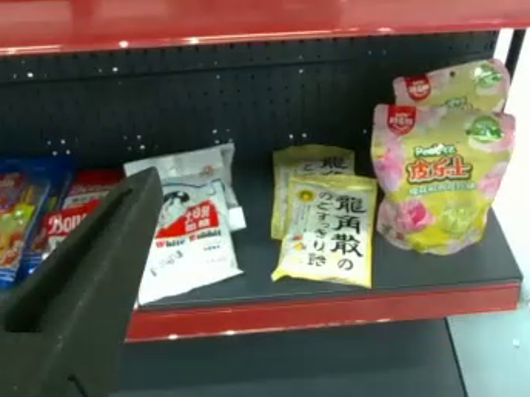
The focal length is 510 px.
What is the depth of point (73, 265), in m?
0.09
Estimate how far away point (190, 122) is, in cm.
79.7
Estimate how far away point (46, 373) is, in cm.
7.1
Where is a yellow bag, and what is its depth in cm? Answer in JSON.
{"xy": [332, 200], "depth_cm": 74.4}
